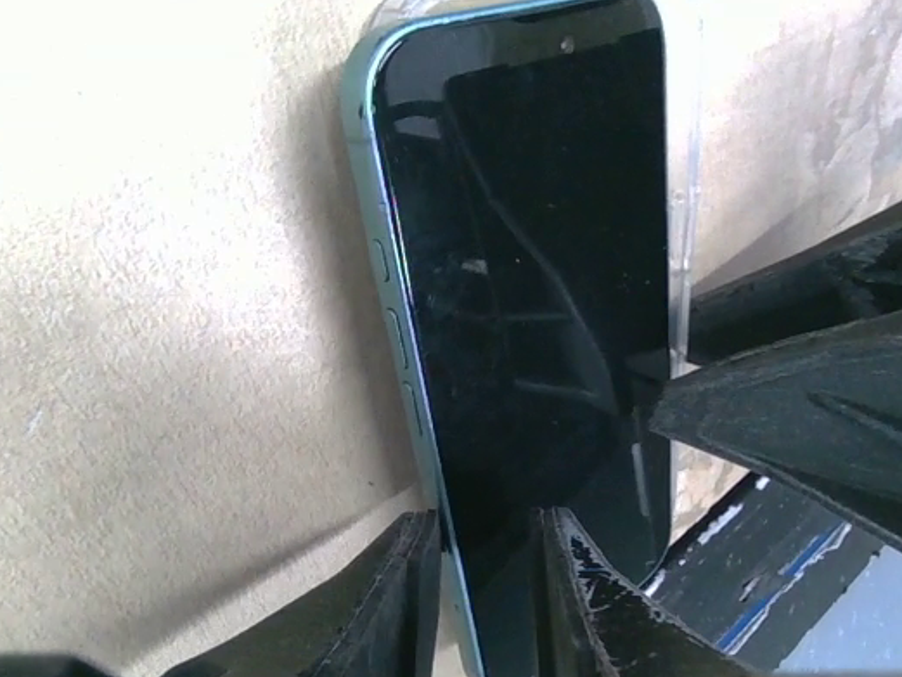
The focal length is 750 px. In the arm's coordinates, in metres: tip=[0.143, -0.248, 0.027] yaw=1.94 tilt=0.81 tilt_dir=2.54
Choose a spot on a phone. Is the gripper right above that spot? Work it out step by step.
Phone: at (502, 97)
Spot straight below the gripper: (468, 510)
Error right in the image: about 0.009 m
Error up in the image: about 0.079 m
Image right, in the arm's axes = (cos(yaw), sin(yaw)) = (cos(1.94), sin(1.94)) = (-0.361, 0.933)
Image up, in the arm's axes = (-sin(yaw), cos(yaw)) = (-0.933, -0.361)
Move = error right * image right + error up * image up = 0.009 * (-0.361, 0.933) + 0.079 * (-0.933, -0.361) = (-0.077, -0.020) m
Goal = tip + move = (0.143, -0.248) + (-0.077, -0.020) = (0.066, -0.268) m
Distance to move = sqrt((-0.077)^2 + (-0.020)^2) = 0.080 m
Lined up (within 0.02 m)? 0.080 >= 0.02, so no
